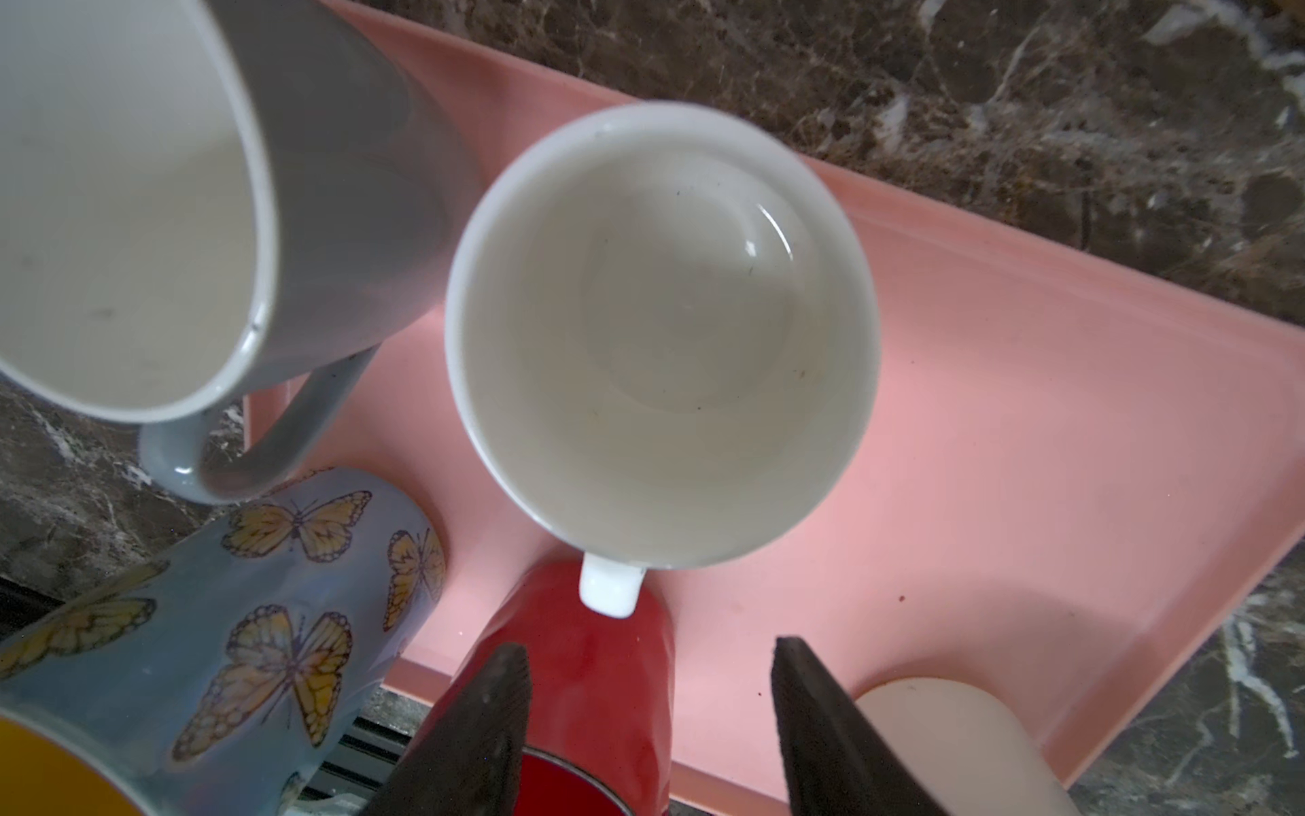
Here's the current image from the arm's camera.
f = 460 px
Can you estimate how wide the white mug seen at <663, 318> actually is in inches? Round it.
3 inches
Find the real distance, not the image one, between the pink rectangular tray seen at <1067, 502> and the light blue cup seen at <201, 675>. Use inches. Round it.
11 inches
